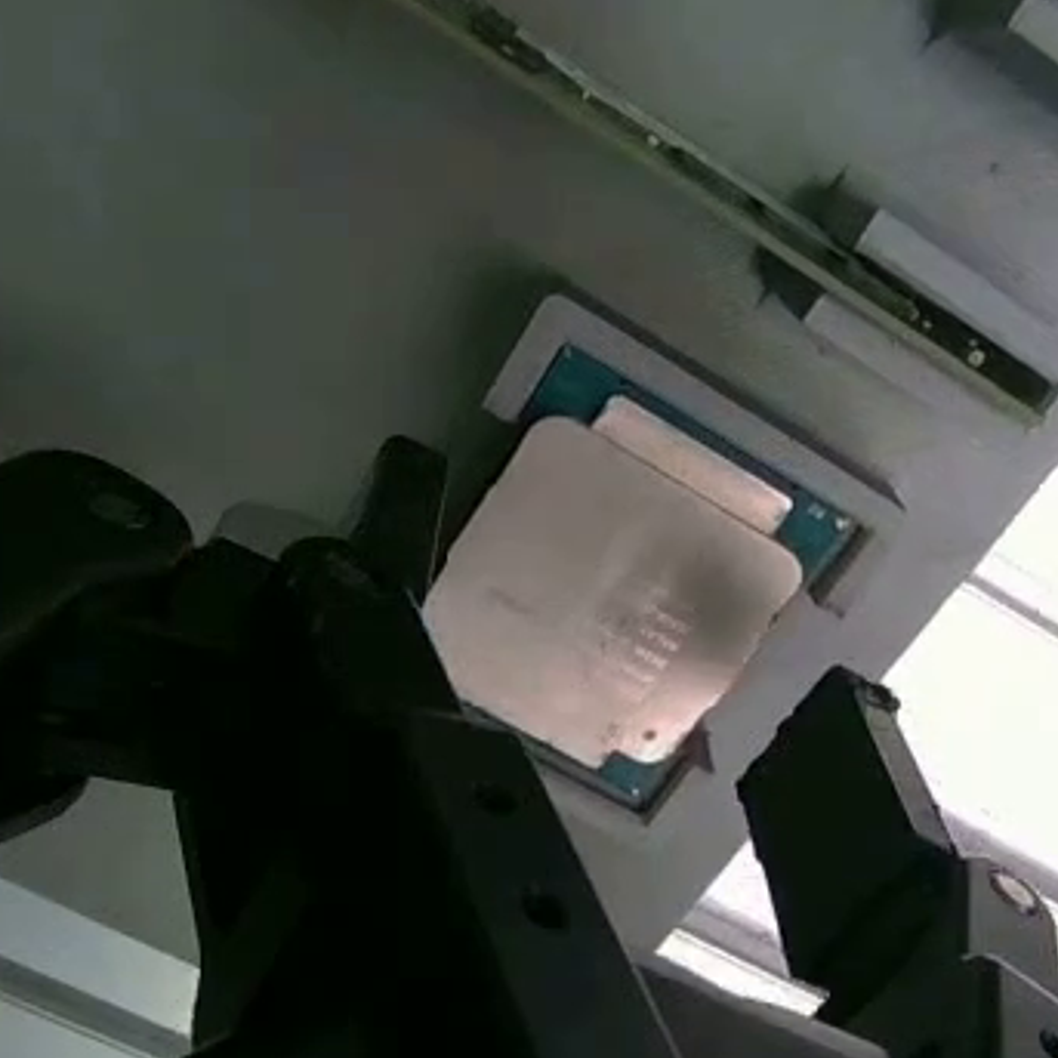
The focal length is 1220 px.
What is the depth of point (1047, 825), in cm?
20.7
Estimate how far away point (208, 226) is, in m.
0.16
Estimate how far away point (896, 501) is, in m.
0.17
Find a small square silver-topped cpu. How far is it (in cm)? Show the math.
Location: (603, 603)
Opposite edges: (476, 510), (733, 681)
Apparent size = sqrt((733 - 476)^2 + (681 - 510)^2) = 309 px
Real size: about 4.3 cm
Depth = focal length * real size / apparent size = 1220 * 4.3 / 309 = 17.0 cm
